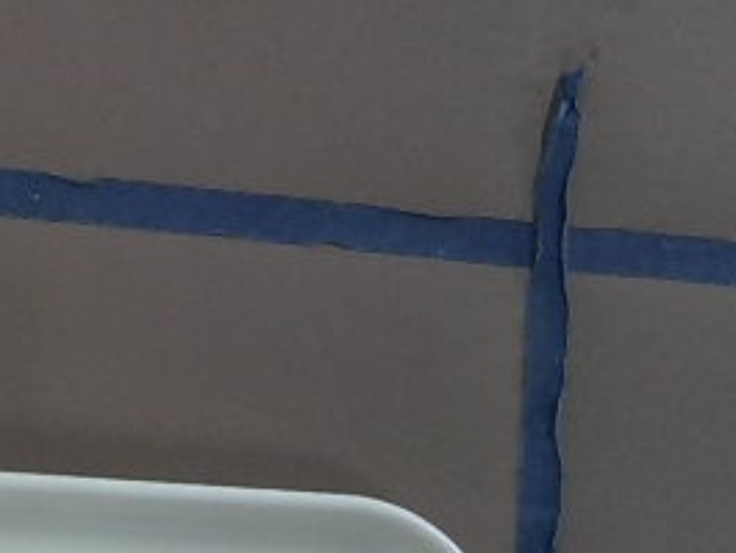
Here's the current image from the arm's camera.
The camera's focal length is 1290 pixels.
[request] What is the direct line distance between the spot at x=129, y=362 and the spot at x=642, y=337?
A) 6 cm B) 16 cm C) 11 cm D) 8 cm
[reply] C
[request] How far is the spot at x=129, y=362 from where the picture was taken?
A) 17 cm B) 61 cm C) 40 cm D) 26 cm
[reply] D
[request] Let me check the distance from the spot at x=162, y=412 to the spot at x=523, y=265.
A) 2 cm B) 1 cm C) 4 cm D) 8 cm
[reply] D
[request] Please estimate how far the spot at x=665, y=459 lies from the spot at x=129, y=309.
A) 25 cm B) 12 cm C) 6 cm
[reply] B
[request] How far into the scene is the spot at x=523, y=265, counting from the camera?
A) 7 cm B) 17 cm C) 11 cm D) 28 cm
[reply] D
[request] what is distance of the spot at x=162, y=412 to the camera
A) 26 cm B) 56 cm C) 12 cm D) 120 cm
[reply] A
